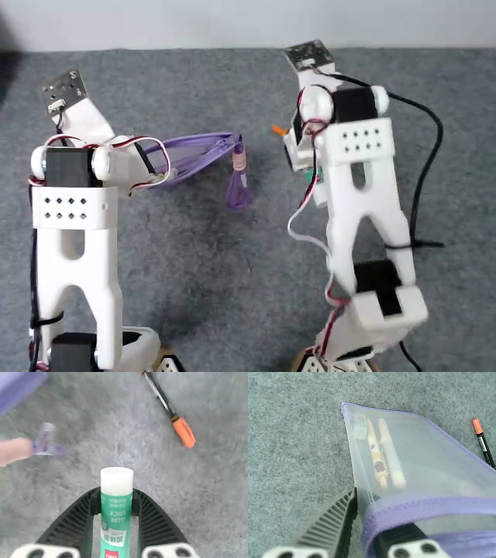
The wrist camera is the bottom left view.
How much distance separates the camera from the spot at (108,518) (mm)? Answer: I'd estimate 117 mm.
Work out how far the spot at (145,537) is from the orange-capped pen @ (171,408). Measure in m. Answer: It's about 0.191 m.
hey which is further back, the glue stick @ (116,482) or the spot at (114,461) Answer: the spot at (114,461)
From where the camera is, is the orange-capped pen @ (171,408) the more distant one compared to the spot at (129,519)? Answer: yes
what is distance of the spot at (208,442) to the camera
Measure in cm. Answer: Around 24.3 cm.
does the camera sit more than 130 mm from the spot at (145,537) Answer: no
